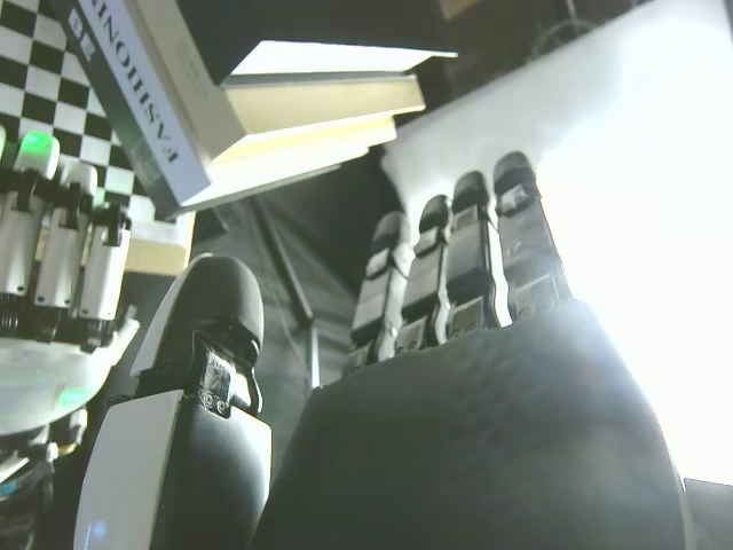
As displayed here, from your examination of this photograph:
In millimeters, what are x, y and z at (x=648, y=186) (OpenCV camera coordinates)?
(446, -185, 651)

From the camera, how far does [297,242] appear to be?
0.96 m

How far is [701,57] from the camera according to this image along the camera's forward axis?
0.54 m

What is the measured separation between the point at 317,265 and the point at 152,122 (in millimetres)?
823

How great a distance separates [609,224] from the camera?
713 mm

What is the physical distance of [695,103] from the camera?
1.851 feet

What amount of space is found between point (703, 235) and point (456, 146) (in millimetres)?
479

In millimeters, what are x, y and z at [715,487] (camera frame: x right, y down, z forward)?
(696, 421, 792)

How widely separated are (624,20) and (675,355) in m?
0.61

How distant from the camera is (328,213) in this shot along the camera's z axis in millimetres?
1014

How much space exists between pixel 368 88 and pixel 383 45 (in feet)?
0.16

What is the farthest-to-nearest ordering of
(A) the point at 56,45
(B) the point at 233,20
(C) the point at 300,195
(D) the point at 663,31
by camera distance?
(C) the point at 300,195
(D) the point at 663,31
(A) the point at 56,45
(B) the point at 233,20

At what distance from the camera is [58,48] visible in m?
0.20

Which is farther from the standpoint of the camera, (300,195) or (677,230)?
(300,195)

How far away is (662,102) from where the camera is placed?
58.8 centimetres

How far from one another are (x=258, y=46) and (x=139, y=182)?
0.419 ft

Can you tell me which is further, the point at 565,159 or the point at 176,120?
the point at 565,159

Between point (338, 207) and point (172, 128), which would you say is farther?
point (338, 207)

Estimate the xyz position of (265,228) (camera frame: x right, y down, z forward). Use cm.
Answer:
(-30.6, -15.4, 90.7)

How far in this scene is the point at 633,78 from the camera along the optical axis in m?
0.59

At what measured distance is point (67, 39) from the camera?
0.20 m

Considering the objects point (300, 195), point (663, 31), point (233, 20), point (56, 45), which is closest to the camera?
point (233, 20)

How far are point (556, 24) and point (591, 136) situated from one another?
208mm
